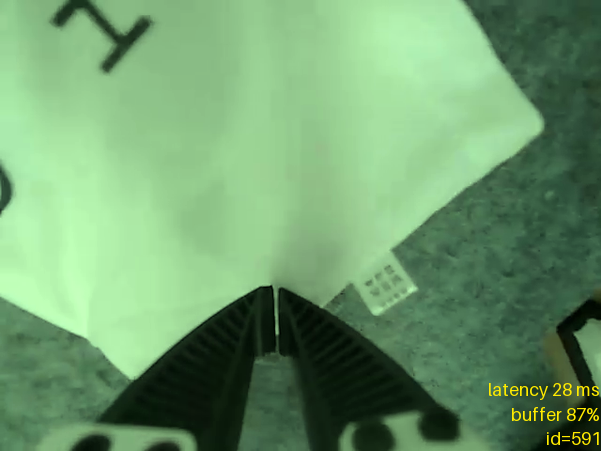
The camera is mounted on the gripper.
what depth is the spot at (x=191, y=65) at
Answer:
13.0 cm
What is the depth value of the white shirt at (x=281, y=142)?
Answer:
13.6 cm
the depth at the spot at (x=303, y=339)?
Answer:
10.6 cm
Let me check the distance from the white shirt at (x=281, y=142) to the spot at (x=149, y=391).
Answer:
8.2 cm
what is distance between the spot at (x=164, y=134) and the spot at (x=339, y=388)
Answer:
9.6 cm
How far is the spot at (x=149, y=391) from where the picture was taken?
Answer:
8.7 cm
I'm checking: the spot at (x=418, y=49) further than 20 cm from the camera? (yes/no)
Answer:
no
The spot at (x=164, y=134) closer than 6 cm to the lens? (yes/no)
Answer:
no
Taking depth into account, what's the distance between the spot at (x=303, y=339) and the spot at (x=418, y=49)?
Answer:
8.7 cm
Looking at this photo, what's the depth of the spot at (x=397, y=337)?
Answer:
18.2 cm
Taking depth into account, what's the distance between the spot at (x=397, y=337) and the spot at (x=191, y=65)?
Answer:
13.3 cm
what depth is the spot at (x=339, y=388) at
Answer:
8.8 cm
